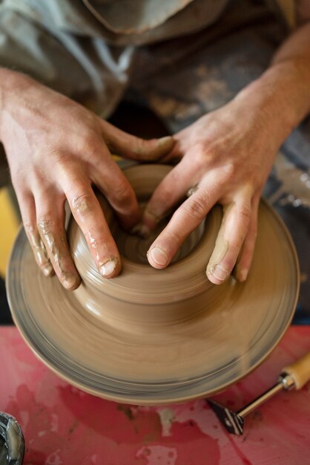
Operator: Would you mind estimating how wide the pottery wheel @ [156, 312] is in cm?
Robot: 26.4 centimeters
Operator: What gripper opening do I need for the metal rod @ [260, 400] in cm?
Robot: 0.7 centimeters
Operator: So how far away from us is the metal rod @ [260, 400] in this picture in cm?
Robot: 65.3 centimeters
Operator: How long is the metal rod @ [260, 400] physically in cm?
Robot: 5.0 centimeters
Operator: the depth at the pottery wheel @ [156, 312] in cm?
Robot: 63.7 centimeters
